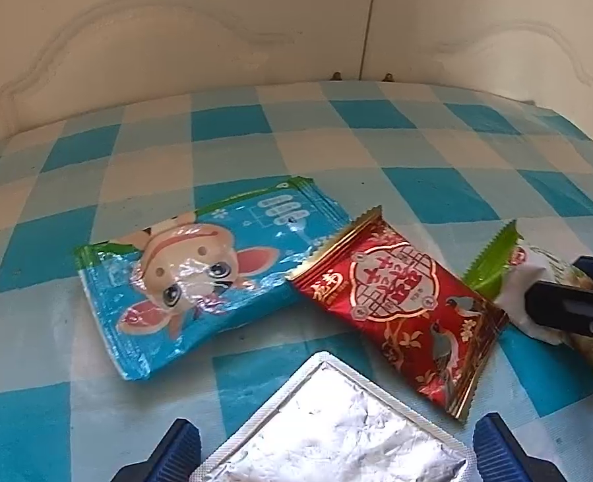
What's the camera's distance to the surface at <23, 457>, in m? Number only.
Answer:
0.104
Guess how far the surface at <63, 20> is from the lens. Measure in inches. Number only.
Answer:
10.2
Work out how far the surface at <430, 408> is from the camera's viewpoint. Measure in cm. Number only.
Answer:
12.6
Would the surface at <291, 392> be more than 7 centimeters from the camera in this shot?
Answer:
yep
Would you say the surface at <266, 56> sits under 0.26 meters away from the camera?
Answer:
nope
